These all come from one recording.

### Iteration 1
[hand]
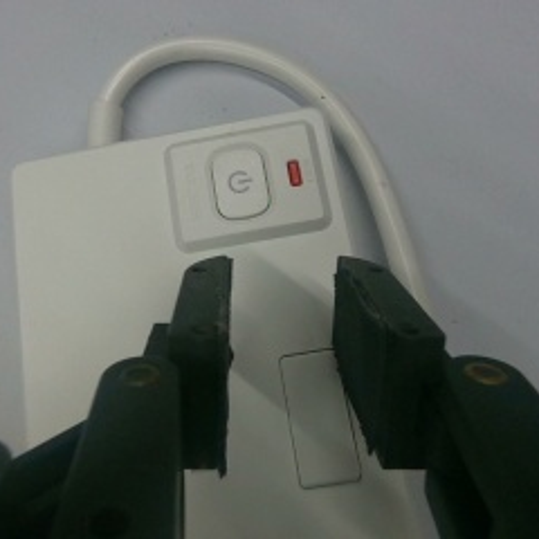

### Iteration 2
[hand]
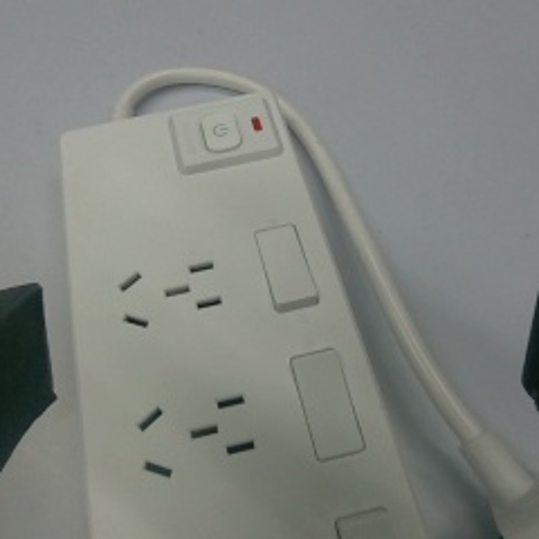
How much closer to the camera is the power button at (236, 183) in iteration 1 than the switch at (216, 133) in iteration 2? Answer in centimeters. 5.9 cm.
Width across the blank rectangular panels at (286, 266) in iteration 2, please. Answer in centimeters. 1.4 cm.
